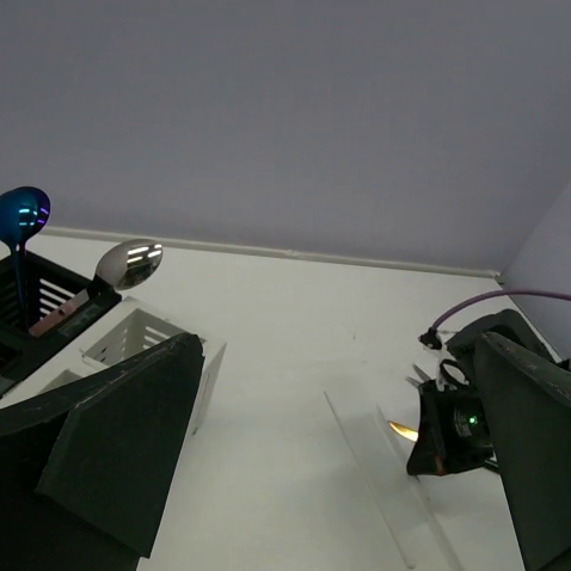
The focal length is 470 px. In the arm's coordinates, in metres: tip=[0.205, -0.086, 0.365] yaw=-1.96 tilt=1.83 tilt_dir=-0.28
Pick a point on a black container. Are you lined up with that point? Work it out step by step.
Black container: pixel (7, 355)
Going straight down, the gripper lands: below the image
Error right in the image: about -0.199 m
Error up in the image: about 0.162 m
Image right, in the arm's axes = (cos(yaw), sin(yaw)) = (cos(-1.96), sin(-1.96)) = (-0.379, -0.925)
Image up, in the arm's axes = (-sin(yaw), cos(yaw)) = (0.925, -0.379)
Move = error right * image right + error up * image up = -0.199 * (-0.379, -0.925) + 0.162 * (0.925, -0.379) = (0.225, 0.123) m
Goal = tip + move = (0.205, -0.086) + (0.225, 0.123) = (0.430, 0.037) m
Distance to move = sqrt(0.225^2 + 0.123^2) = 0.256 m
Lined up (within 0.02 m)? 0.256 >= 0.02, so no
